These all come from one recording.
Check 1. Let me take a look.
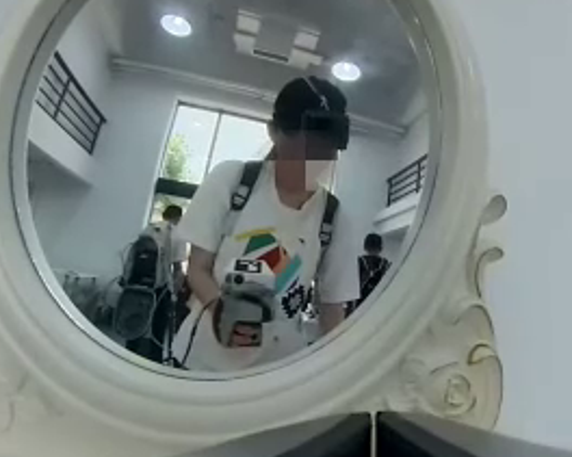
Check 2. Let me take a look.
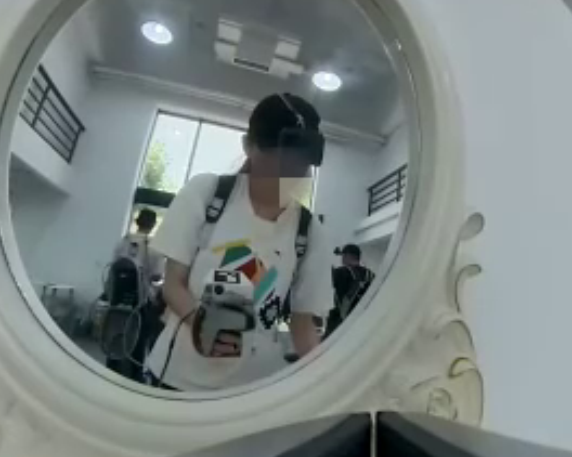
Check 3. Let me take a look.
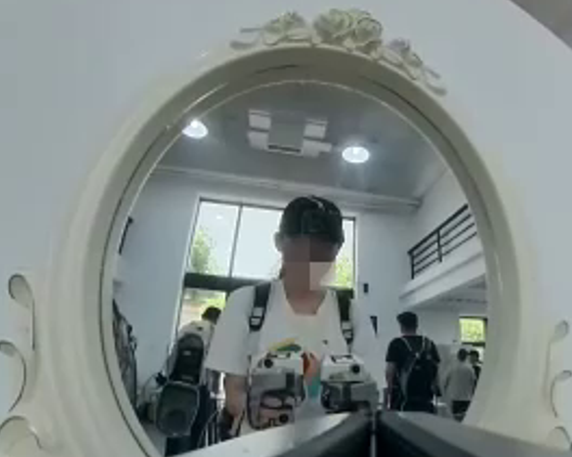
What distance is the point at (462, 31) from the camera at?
It's about 572 mm away.

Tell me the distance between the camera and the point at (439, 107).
Close to 406 mm.

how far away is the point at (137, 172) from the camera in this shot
Roughly 358 mm.

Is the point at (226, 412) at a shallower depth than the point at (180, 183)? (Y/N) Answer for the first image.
Y

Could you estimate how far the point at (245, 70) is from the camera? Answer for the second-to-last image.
Maybe 365 mm.

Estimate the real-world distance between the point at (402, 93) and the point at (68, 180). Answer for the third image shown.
About 430 mm.

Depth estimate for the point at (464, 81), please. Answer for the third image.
486 mm or so.

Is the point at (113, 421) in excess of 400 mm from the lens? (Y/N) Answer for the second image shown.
N

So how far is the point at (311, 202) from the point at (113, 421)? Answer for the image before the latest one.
Somewhere around 271 mm.

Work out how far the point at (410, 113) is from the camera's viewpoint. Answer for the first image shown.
Somewhere near 365 mm.

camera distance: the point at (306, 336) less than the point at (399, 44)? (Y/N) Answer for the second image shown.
Y

